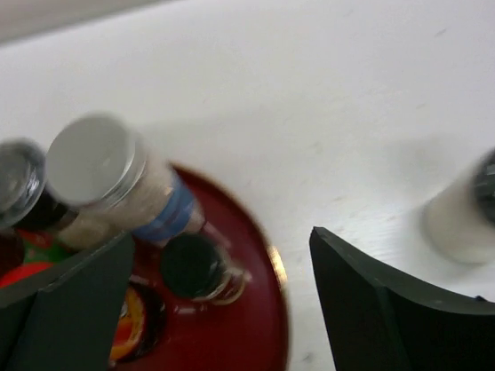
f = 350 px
the red tray at (218, 353) distance from lens: 0.293 m.
the black cap at (192, 268) est. width: 0.040 m.
